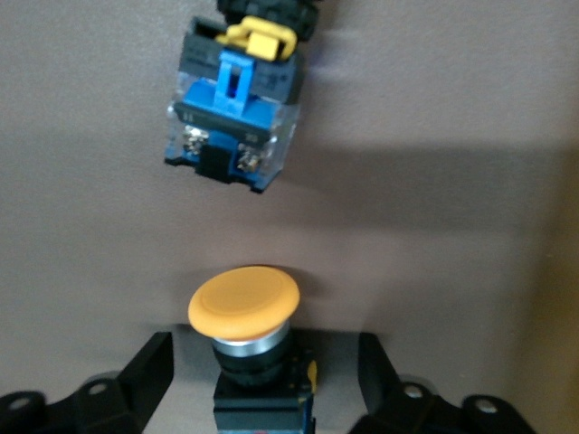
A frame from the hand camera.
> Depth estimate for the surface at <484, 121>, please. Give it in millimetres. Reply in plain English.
That's 117mm.
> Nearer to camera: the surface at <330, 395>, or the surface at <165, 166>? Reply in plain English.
the surface at <165, 166>
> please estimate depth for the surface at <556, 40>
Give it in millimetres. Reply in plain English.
It's 107mm away.
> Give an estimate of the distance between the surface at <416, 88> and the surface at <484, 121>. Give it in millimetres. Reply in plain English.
The distance is about 26mm.
